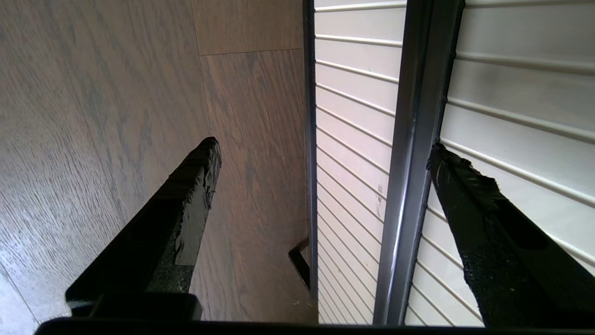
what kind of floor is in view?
wood-look plank floor
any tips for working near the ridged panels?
go slow, avoid scraping the ridges
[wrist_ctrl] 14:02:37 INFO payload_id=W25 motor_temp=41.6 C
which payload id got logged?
The logged payload id is W25.
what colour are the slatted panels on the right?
white or off-white
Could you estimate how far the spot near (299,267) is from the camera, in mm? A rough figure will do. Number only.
493
